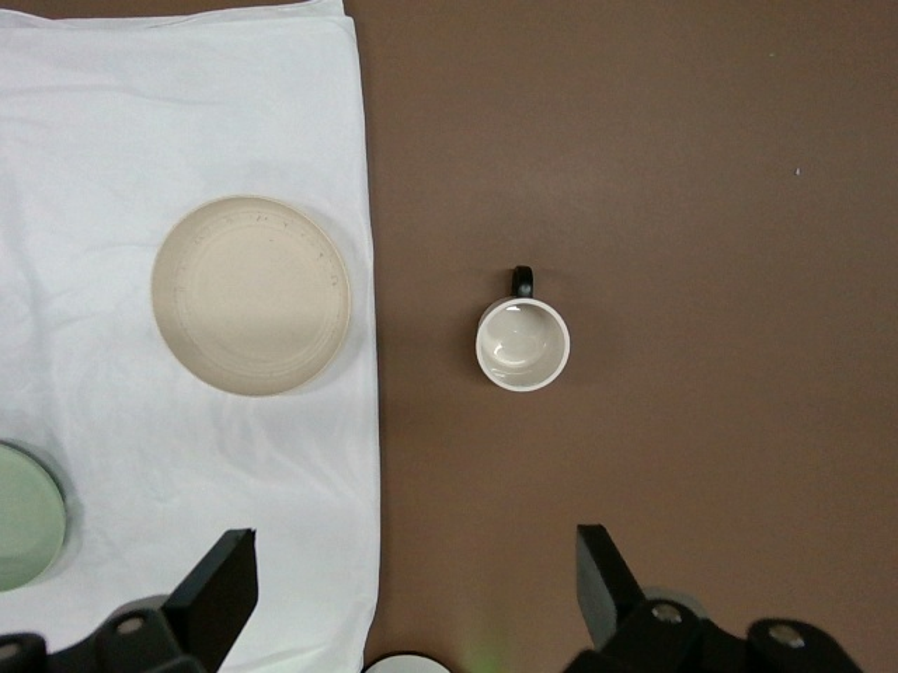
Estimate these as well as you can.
The plate at (x=250, y=283): how wide?
22.1 cm

